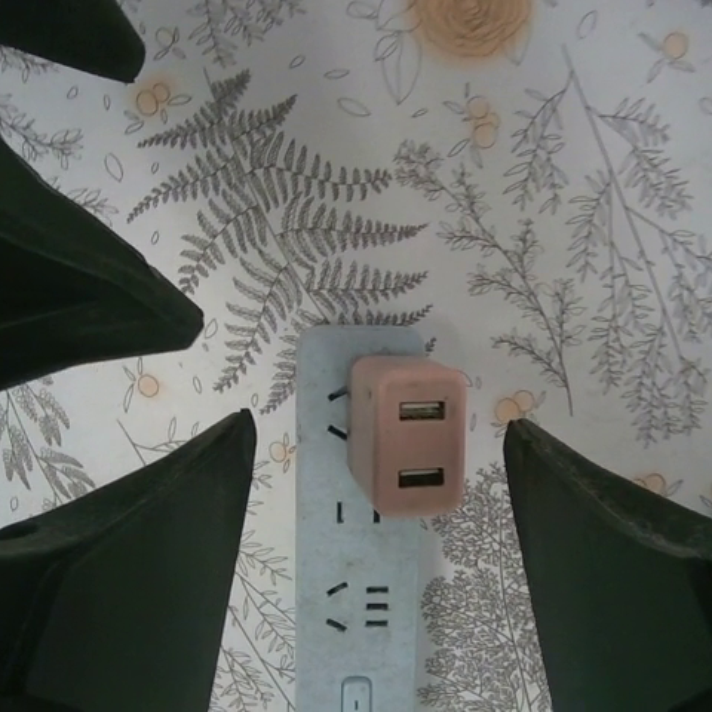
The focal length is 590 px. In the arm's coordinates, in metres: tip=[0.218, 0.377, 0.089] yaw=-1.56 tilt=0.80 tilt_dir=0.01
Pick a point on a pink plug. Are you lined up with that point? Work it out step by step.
Pink plug: pixel (410, 451)
Going straight down, the gripper lands at: (378, 426)
Gap right in the picture ≈ 0.008 m
Gap up in the picture ≈ -0.007 m
Picture right, in the arm's axes = (cos(yaw), sin(yaw)) = (cos(-1.56), sin(-1.56)) = (0.011, -1.000)
Picture up, in the arm's axes = (-sin(yaw), cos(yaw)) = (1.000, 0.011)
Move = gap right × picture right + gap up × picture up = 0.008 × (0.011, -1.000) + (-0.007) × (1.000, 0.011) = (-0.007, -0.008) m
Target = tip + move = (0.218, 0.377) + (-0.007, -0.008) = (0.211, 0.369) m
Distance to move = √((-0.007)² + (-0.008)²) = 0.011 m
Lined up (within 0.02 m)? 0.011 < 0.02, so yes
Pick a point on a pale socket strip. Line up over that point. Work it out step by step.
Pale socket strip: pixel (355, 623)
Going straight down, the gripper lands at: (378, 426)
Gap right in the picture ≈ -0.009 m
Gap up in the picture ≈ -0.081 m
Picture right, in the arm's axes = (cos(yaw), sin(yaw)) = (cos(-1.56), sin(-1.56)) = (0.011, -1.000)
Picture up, in the arm's axes = (-sin(yaw), cos(yaw)) = (1.000, 0.011)
Move = gap right × picture right + gap up × picture up = -0.009 × (0.011, -1.000) + (-0.081) × (1.000, 0.011) = (-0.081, 0.008) m
Target = tip + move = (0.218, 0.377) + (-0.081, 0.008) = (0.137, 0.385) m
Distance to move = √((-0.081)² + 0.008²) = 0.081 m
Lined up to begin with (within 0.02 m)? 0.081 ≥ 0.02, so no
